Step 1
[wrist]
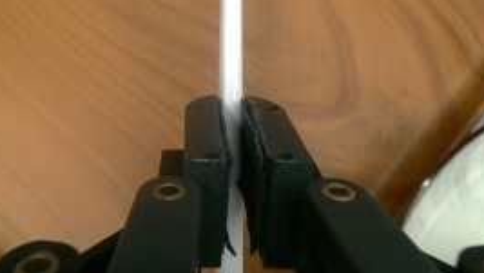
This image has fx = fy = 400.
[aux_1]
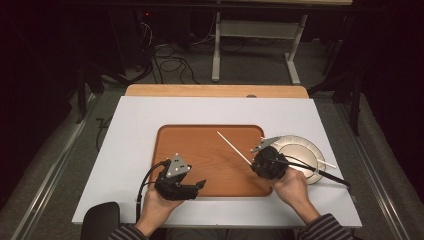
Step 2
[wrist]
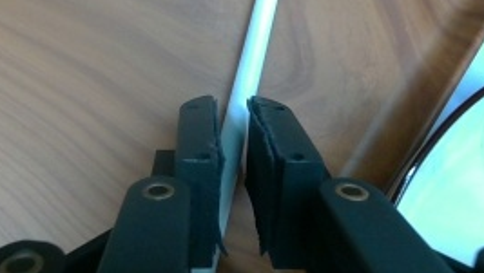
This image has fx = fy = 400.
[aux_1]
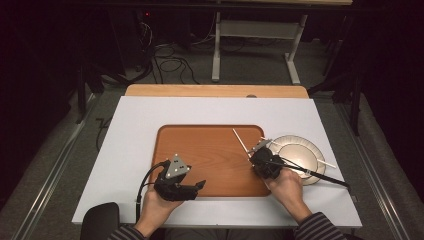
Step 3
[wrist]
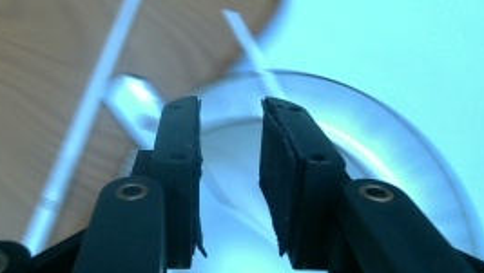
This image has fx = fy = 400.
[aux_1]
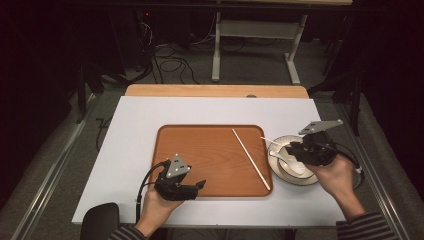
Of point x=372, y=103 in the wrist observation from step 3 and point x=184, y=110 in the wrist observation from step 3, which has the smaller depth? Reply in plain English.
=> Looks like point x=184, y=110 in the wrist observation from step 3.
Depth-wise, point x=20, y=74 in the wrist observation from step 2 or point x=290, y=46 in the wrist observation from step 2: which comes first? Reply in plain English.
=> Point x=20, y=74 in the wrist observation from step 2 is closest.
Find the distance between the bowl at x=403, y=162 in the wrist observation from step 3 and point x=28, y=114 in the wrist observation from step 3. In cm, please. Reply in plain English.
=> Just about 21.2cm.
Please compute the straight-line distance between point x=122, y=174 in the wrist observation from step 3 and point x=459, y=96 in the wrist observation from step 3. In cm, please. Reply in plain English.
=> Roughly 22.5cm.
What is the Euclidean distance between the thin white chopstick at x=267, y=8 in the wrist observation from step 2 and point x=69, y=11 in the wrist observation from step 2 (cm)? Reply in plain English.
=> Looks like 5.8cm.
